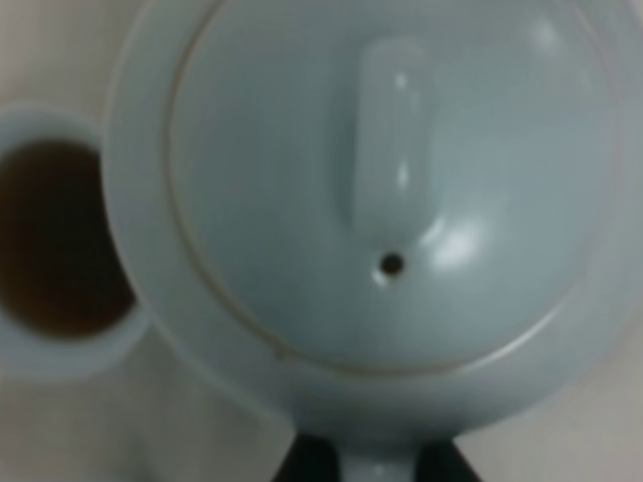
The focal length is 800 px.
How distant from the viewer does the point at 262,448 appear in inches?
8.04

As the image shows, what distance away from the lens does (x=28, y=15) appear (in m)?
0.211

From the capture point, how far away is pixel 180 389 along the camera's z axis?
0.672 ft

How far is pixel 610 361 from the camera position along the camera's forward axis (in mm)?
176

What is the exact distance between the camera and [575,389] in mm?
180

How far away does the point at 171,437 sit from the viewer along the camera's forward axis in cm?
20.8

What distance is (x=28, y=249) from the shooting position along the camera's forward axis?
0.190 metres

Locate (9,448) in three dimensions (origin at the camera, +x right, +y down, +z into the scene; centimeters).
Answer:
(-8.7, 5.8, 23.1)

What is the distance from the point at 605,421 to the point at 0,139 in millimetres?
149

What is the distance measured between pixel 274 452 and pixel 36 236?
78 millimetres

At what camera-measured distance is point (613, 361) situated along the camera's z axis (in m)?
0.176

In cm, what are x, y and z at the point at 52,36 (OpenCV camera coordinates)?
(-6.8, -5.1, 20.8)

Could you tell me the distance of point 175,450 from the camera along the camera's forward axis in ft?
0.683

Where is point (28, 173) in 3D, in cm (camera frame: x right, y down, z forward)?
(-6.6, -1.5, 18.8)
